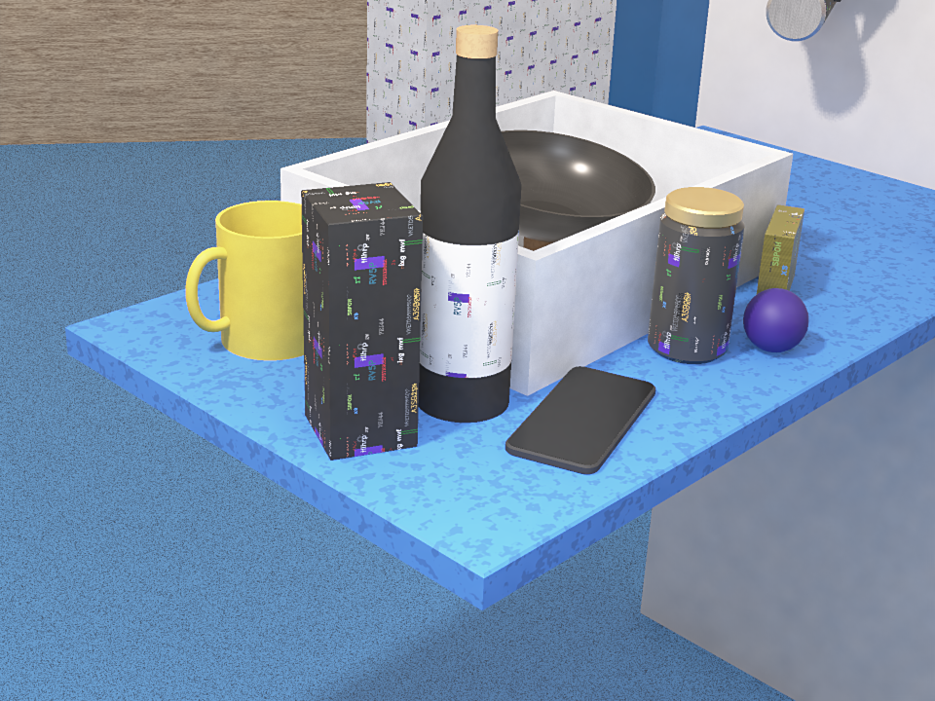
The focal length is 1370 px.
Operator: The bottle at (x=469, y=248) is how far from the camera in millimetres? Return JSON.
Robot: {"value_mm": 1014}
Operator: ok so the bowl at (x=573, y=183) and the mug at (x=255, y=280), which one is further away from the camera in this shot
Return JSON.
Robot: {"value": "bowl"}
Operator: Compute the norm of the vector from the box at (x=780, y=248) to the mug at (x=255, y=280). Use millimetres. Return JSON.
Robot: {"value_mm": 490}
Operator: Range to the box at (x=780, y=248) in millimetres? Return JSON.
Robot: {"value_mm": 1277}
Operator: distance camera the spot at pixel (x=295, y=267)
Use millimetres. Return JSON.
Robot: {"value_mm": 1135}
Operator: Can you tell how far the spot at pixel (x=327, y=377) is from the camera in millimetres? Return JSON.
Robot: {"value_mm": 994}
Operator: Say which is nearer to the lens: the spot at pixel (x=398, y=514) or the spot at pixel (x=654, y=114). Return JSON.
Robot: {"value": "spot at pixel (x=398, y=514)"}
